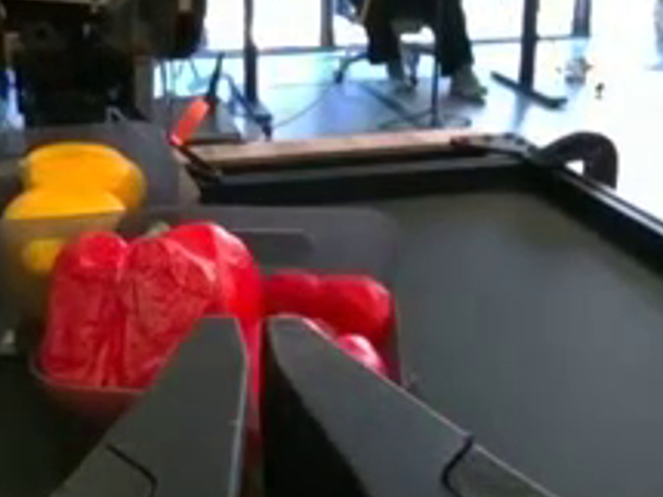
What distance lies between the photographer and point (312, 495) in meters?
0.083

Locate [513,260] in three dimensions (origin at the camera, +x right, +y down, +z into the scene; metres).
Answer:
(0.119, 0.008, 0.705)

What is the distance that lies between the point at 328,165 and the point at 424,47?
9.674ft

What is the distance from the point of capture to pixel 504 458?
0.476 m

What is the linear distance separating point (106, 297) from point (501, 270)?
38.4 cm

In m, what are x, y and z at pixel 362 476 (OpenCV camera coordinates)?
(0.002, 0.016, 0.072)

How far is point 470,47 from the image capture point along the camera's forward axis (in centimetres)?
364.3

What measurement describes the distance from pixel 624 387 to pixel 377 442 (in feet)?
1.620

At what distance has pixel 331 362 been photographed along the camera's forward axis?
93mm

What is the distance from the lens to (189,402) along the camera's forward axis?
84 millimetres

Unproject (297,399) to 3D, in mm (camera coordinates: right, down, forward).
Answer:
(-3, 13, 87)

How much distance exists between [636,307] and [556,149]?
0.241m

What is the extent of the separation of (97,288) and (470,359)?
266 millimetres

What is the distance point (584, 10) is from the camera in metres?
4.039

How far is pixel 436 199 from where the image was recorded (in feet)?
2.744

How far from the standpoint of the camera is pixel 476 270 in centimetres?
69.2

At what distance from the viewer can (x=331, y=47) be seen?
12.223ft

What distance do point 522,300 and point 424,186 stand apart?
21.0cm
